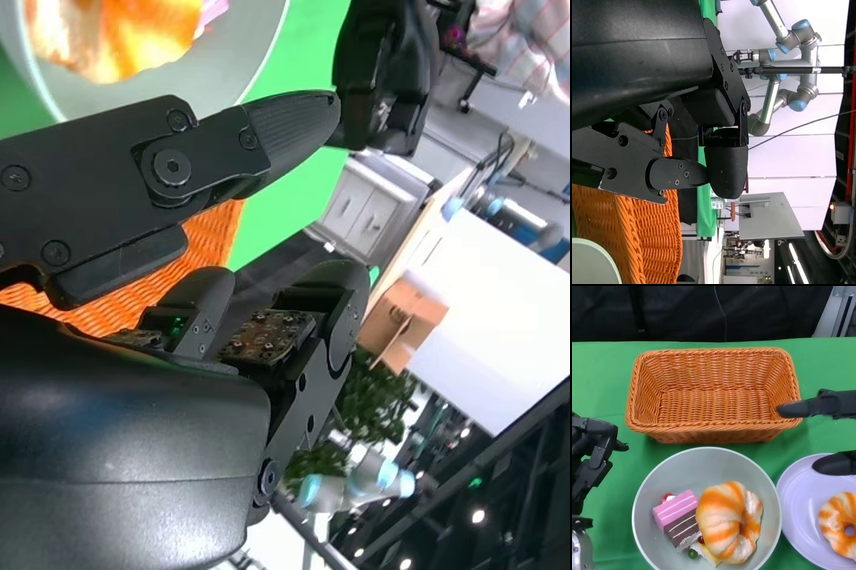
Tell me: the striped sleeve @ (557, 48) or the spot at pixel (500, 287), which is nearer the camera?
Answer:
the striped sleeve @ (557, 48)
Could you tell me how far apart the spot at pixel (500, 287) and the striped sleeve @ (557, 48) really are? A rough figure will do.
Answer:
roughly 1.5 m
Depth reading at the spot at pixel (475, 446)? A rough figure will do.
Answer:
roughly 4.9 m
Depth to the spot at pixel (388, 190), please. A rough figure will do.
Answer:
roughly 2.2 m
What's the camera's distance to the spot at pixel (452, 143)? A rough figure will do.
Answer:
roughly 2.3 m
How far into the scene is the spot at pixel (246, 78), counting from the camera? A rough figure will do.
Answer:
roughly 0.3 m
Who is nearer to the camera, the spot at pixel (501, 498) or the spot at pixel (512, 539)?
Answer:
the spot at pixel (512, 539)
